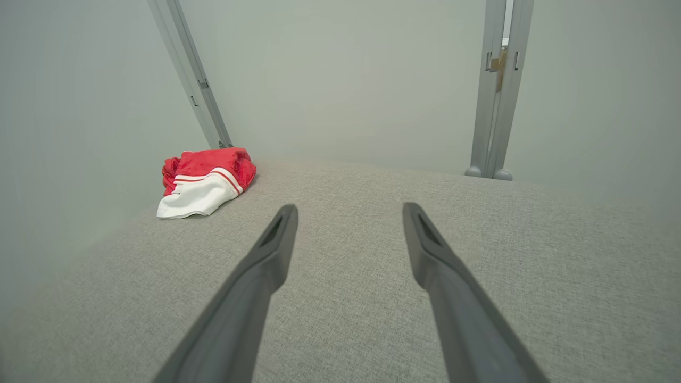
(1) How much distance separates the camera from pixel (562, 203)? Tell me briefly.
Solution: Looking through the camera, pixel (562, 203) is about 0.308 m away.
(2) For this image, determine the depth of pixel (329, 115). Tell me briefly.
Solution: Along the camera's viewing axis, pixel (329, 115) is 0.811 m out.
(3) Which of pixel (471, 42) and pixel (595, 230) is at the greater distance from the camera? Tell me briefly.
Solution: Ranking pixel (471, 42) and pixel (595, 230) by depth, the farther comes out as pixel (471, 42).
(4) For pixel (475, 269) and pixel (508, 87), which is farther from the camera? Tell me briefly.
Solution: Measured from the camera, the farther of pixel (475, 269) and pixel (508, 87) is pixel (508, 87).
(5) depth of pixel (511, 282)
Tell me briefly.
Solution: The distance between the lens and pixel (511, 282) is 0.222 m.
(6) How far is pixel (595, 230) away from pixel (508, 87)? Tell me briefly.
Solution: Pixel (508, 87) lies at a distance from pixel (595, 230) of about 0.395 m.
